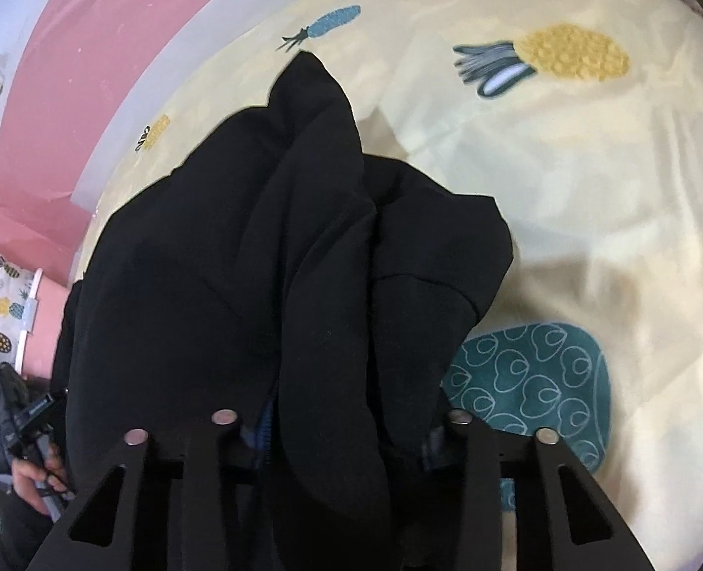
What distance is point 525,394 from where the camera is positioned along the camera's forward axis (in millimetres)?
108

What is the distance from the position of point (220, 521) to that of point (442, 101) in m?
0.251

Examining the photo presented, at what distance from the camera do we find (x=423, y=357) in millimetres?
97

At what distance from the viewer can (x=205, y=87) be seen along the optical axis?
1.700 ft

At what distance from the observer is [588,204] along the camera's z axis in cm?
11.7

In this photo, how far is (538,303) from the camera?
11.8 cm

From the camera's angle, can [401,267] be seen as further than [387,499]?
Yes

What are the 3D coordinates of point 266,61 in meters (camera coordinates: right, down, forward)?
(-0.145, -0.395, 0.415)

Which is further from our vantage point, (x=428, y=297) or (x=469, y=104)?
(x=469, y=104)

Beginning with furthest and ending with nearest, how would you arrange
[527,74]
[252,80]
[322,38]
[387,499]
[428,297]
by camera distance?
[252,80] > [322,38] > [527,74] > [428,297] > [387,499]

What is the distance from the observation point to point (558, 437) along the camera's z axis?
0.064 metres

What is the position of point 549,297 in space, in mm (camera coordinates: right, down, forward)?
(89, 5, 117)

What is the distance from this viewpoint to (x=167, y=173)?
0.461m

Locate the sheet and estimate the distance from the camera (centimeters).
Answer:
(588, 188), 11.9 centimeters

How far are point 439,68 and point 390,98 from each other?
0.178ft

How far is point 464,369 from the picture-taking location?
12.8cm

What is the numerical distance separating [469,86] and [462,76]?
18 millimetres

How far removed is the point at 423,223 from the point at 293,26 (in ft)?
1.905
